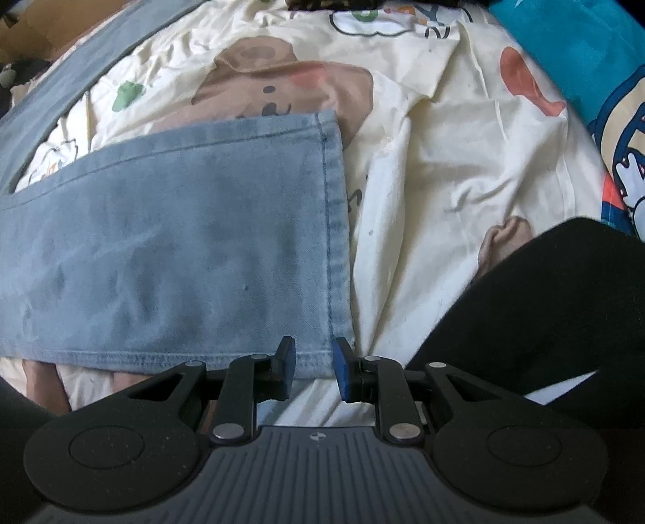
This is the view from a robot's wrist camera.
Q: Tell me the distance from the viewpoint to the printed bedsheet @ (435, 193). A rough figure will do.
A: ~21 centimeters.
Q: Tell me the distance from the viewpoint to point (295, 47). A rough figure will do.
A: ~24 centimeters.
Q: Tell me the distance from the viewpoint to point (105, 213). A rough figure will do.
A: ~24 centimeters.
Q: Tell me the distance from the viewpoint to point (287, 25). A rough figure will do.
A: ~24 centimeters.
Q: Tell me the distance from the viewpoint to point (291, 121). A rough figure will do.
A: ~23 centimeters.
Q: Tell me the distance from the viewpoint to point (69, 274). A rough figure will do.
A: ~24 centimeters.
